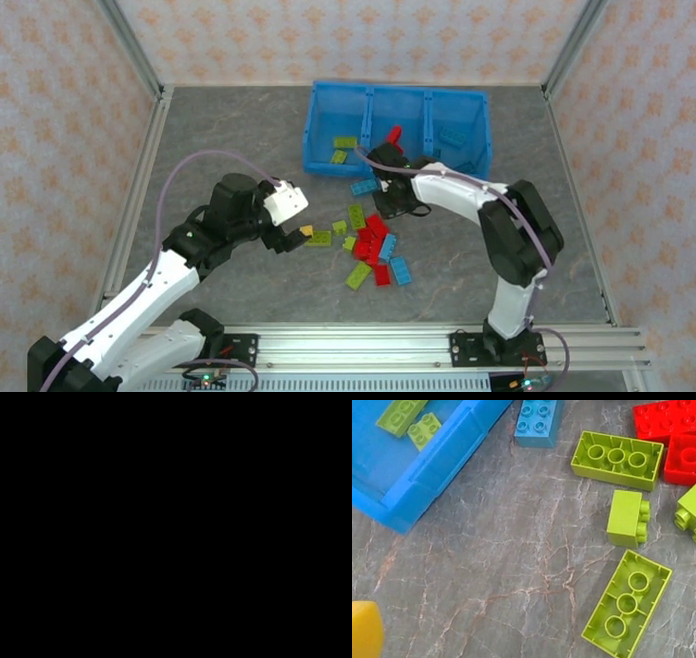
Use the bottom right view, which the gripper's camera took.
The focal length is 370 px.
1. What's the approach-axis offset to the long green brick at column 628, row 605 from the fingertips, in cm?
Approx. 11.6 centimeters.
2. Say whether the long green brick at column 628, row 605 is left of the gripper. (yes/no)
no
